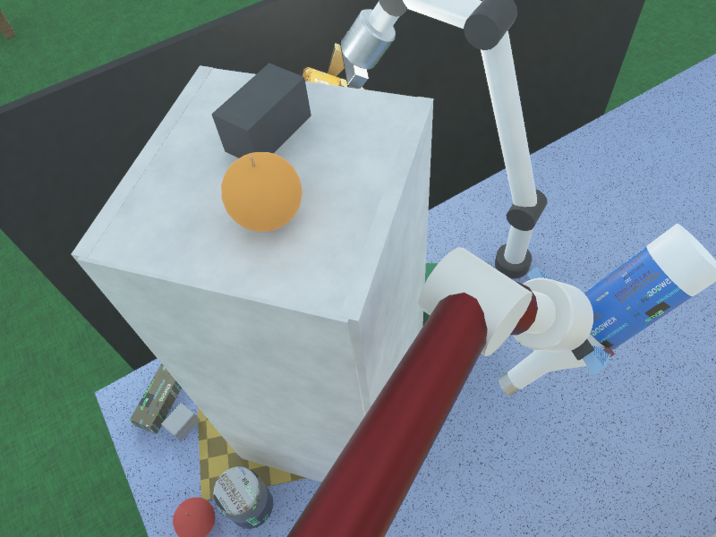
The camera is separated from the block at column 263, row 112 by 54.3 centimetres.
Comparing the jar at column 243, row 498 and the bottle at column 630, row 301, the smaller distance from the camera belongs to the bottle.
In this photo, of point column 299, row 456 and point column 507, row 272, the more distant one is point column 507, row 272.
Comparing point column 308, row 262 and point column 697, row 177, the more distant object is point column 697, row 177.
